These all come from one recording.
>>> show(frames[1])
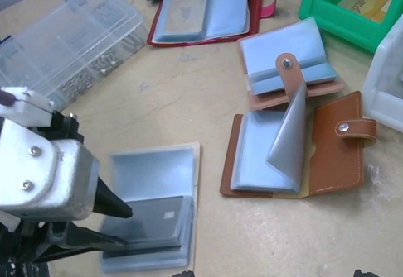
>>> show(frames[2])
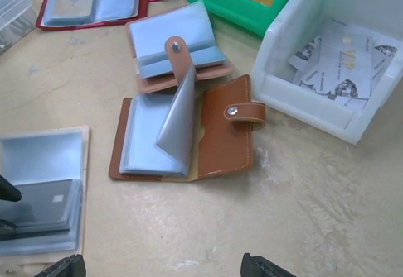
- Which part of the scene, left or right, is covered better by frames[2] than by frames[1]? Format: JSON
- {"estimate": "right"}
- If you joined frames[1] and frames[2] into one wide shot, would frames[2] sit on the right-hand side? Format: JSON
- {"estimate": "yes"}
